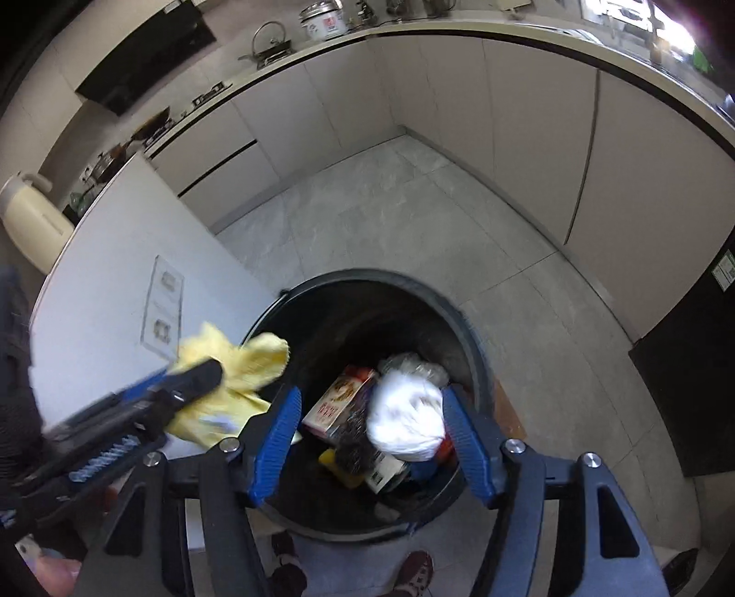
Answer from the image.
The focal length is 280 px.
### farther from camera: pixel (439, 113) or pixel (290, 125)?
Pixel (290, 125)

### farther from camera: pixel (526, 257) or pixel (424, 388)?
Pixel (526, 257)

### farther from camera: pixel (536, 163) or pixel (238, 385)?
Pixel (536, 163)

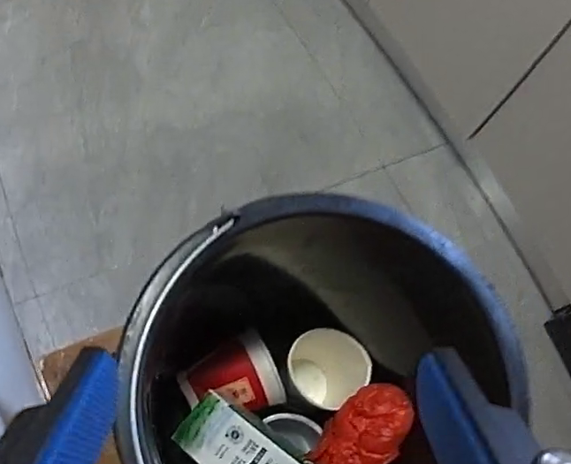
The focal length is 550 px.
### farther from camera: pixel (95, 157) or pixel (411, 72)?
Pixel (411, 72)

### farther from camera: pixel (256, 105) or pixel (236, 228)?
Pixel (256, 105)

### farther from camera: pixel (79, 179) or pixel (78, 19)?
Pixel (78, 19)

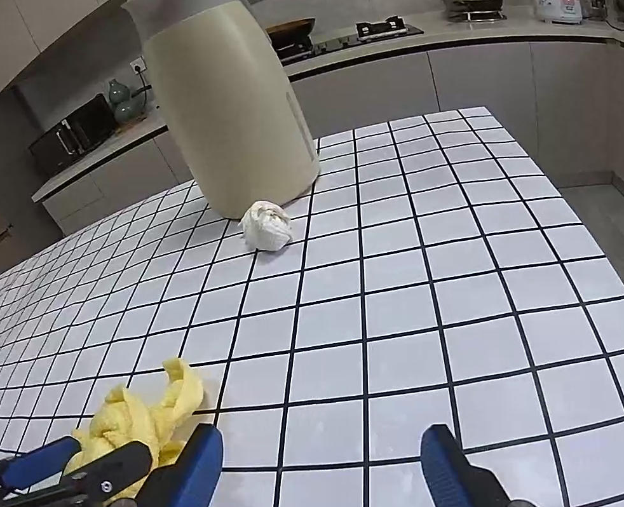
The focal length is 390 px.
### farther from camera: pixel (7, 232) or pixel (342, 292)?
Pixel (7, 232)

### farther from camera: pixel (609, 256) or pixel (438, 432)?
Pixel (609, 256)

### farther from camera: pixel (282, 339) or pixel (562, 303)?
Pixel (282, 339)

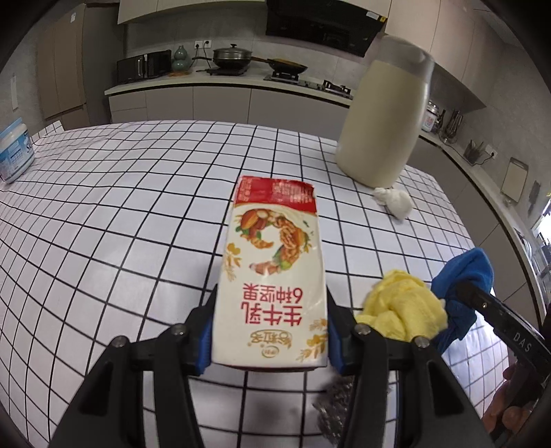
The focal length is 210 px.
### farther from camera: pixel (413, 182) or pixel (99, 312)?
Pixel (413, 182)

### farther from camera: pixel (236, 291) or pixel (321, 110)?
Pixel (321, 110)

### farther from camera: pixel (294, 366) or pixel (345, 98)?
Pixel (345, 98)

